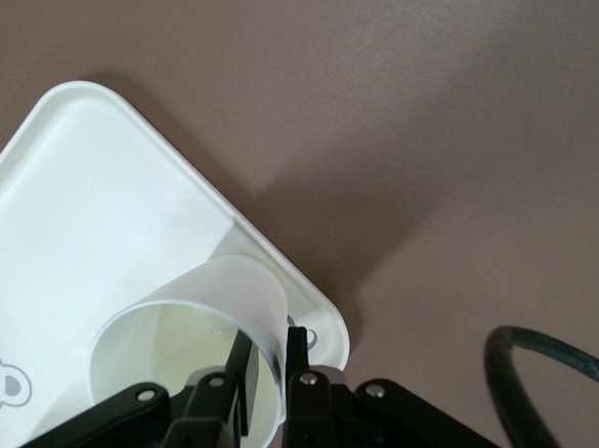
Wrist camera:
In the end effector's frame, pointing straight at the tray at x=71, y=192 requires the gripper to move up.
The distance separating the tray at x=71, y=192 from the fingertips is 151 millimeters.
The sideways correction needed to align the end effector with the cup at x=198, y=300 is 25 millimeters to the left.
